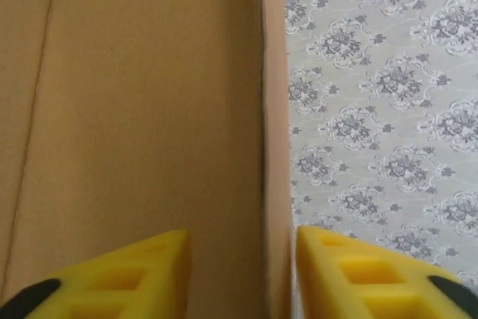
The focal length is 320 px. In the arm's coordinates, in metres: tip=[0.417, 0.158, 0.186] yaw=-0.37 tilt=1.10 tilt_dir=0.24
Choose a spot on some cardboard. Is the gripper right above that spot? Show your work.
Cardboard: pixel (132, 123)
Spot straight below the gripper: (243, 243)
Gap right in the image ~ 0.016 m, ignoring height (the point only appears left of the landing spot because of the viewpoint)
Gap up in the image ~ 0.041 m
Image right, in the arm's axes = (cos(yaw), sin(yaw)) = (cos(-0.37), sin(-0.37)) = (0.932, -0.362)
Image up, in the arm's axes = (-sin(yaw), cos(yaw)) = (0.362, 0.932)
Move = gap right * image right + gap up * image up = 0.016 * (0.932, -0.362) + 0.041 * (0.362, 0.932) = (0.030, 0.032) m
Target = tip + move = (0.417, 0.158) + (0.030, 0.032) = (0.447, 0.190) m
Distance to move = sqrt(0.030**2 + 0.032**2) = 0.044 m
Lined up (within 0.02 m)? 0.044 >= 0.02, so no
